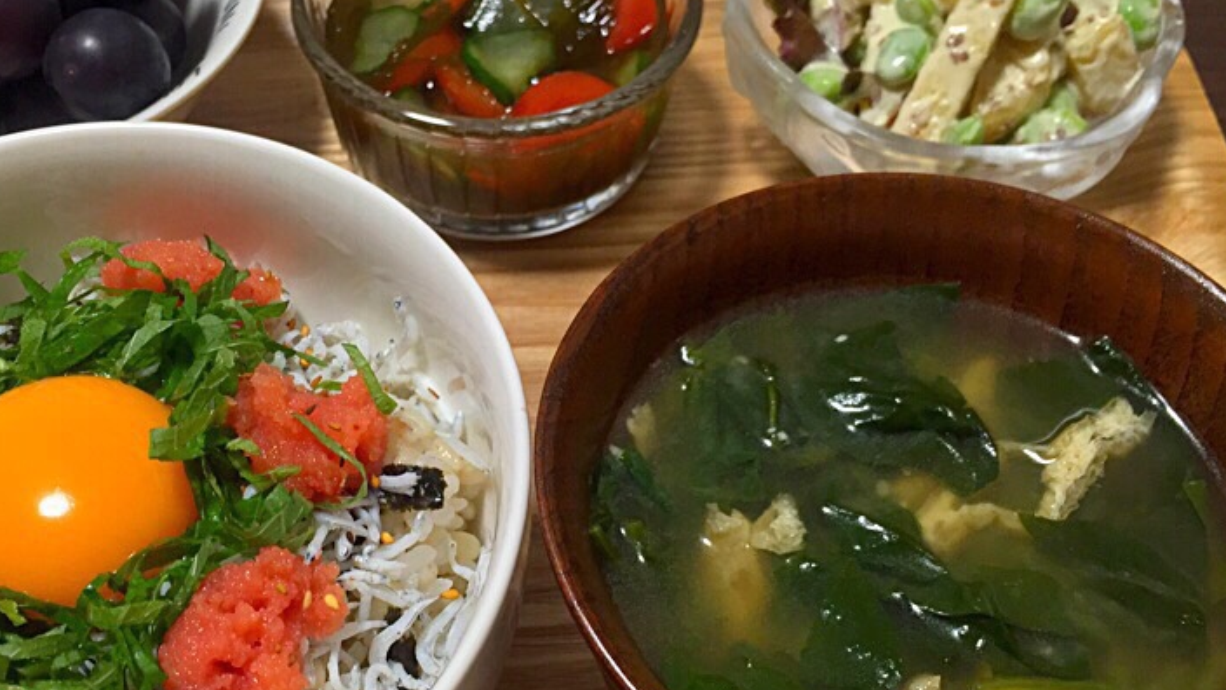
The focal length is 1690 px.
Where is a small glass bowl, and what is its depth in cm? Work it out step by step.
Location: (906, 154)
Opposite edges: (732, 84), (1150, 115)
Apparent span = sqrt((1150 - 732)^2 + (115 - 84)^2) = 419 px
True span ≈ 8.6 cm
Distance = focal length * true span / apparent span = 1690 * 8.6 / 419 = 34.7 cm
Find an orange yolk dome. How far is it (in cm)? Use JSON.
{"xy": [56, 488], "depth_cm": 27.4}
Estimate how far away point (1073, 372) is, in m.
0.295
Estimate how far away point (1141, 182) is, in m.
0.365
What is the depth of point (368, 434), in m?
0.291
